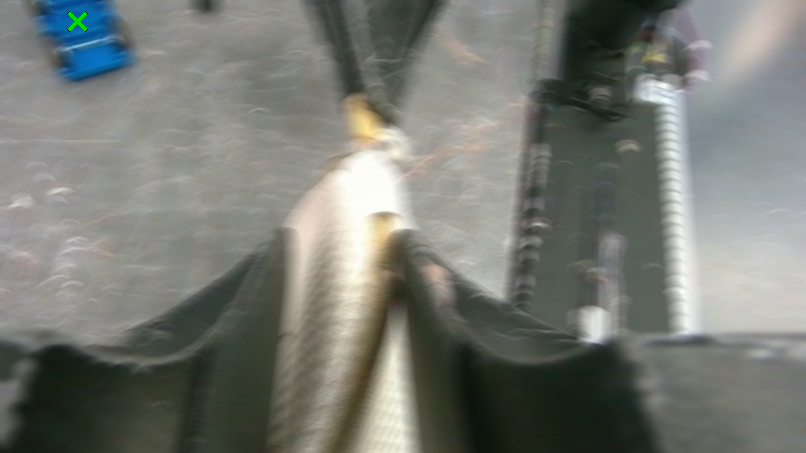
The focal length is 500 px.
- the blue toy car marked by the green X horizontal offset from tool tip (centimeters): left 21.9
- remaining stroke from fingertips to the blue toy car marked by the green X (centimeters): 27.5
